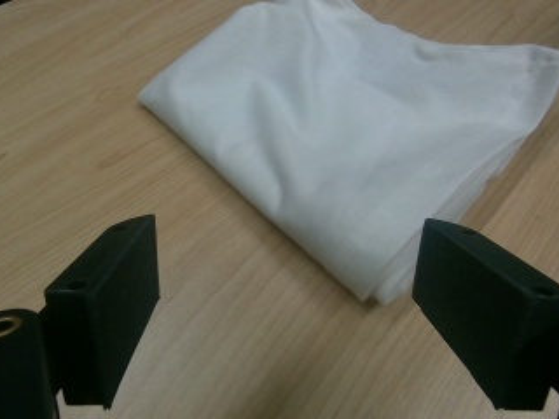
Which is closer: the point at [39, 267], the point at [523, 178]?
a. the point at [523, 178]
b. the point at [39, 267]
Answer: b
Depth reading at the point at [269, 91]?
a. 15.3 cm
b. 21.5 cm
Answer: b
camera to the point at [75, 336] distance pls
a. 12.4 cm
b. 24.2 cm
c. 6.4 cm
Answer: c
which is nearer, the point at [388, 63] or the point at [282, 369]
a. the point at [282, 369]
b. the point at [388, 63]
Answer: a
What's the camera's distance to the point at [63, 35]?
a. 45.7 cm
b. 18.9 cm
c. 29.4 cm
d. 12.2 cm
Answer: c
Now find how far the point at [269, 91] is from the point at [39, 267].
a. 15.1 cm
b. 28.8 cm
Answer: a
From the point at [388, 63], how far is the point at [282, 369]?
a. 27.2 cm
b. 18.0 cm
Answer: b
